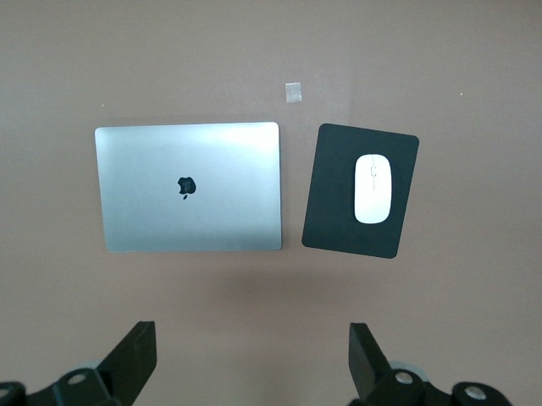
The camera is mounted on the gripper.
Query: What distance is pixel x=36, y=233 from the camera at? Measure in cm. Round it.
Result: Depth: 57 cm.
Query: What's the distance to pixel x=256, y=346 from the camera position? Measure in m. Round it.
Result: It's about 0.59 m away.
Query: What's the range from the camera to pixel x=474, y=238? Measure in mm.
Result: That's 546 mm.
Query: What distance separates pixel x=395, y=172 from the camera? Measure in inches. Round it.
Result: Looks like 21 in.
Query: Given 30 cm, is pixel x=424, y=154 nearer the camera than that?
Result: No
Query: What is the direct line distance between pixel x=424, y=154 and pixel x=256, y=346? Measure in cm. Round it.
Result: Somewhere around 44 cm.
